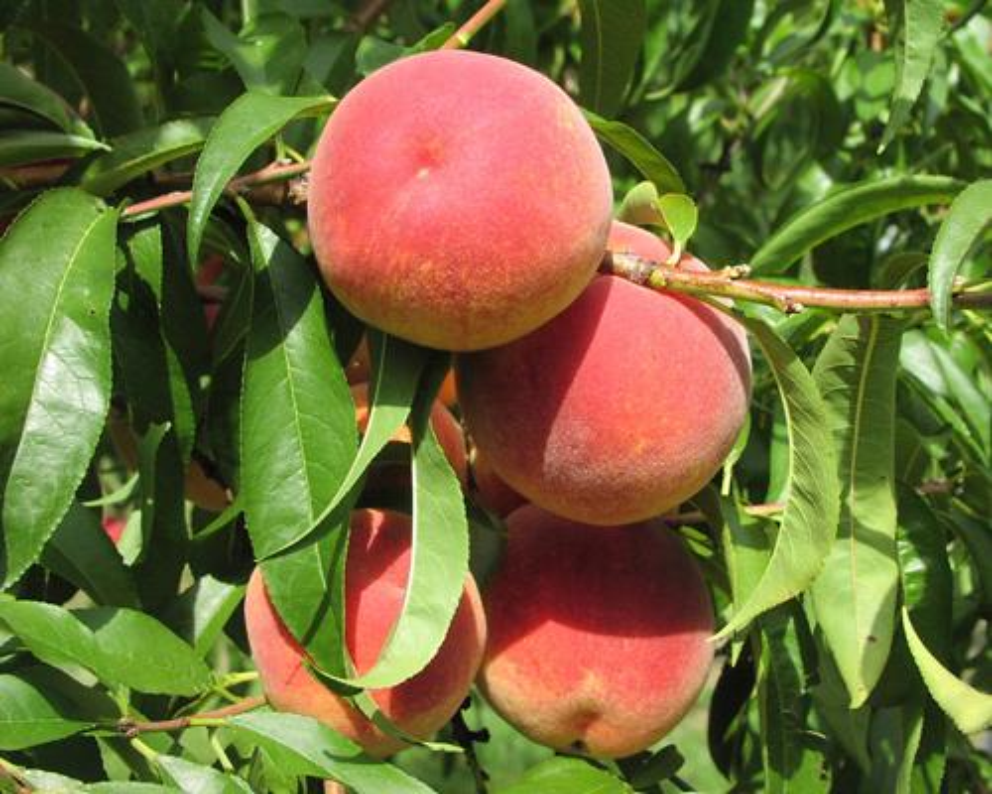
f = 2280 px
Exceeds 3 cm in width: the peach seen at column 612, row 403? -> yes
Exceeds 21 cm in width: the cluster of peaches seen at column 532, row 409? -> no
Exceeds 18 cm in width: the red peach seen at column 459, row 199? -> no
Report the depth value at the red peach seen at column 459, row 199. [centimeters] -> 55.8 cm
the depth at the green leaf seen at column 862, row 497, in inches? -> 24.8 in
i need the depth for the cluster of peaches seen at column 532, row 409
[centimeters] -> 59.1 cm
